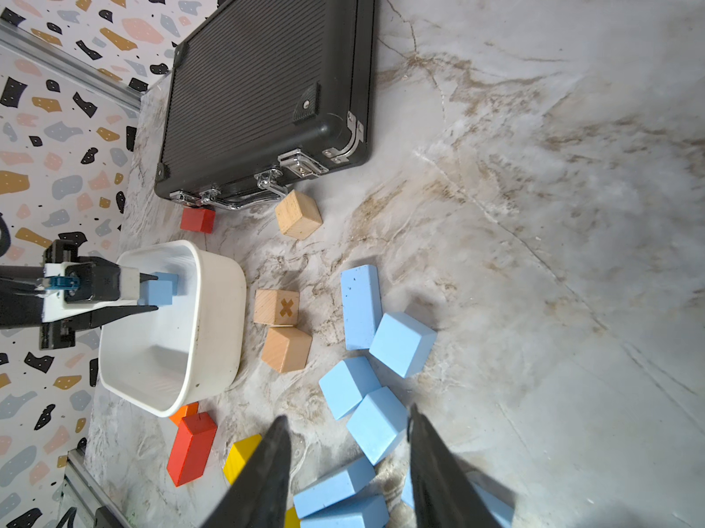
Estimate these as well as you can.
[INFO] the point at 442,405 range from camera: 20.5 cm
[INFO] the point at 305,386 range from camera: 27.4 cm
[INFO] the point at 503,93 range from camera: 20.9 cm
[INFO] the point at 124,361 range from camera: 40.8 cm
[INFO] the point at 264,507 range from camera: 6.8 cm
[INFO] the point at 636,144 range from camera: 16.5 cm
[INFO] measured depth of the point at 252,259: 34.4 cm
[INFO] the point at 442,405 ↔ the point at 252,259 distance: 24.6 cm
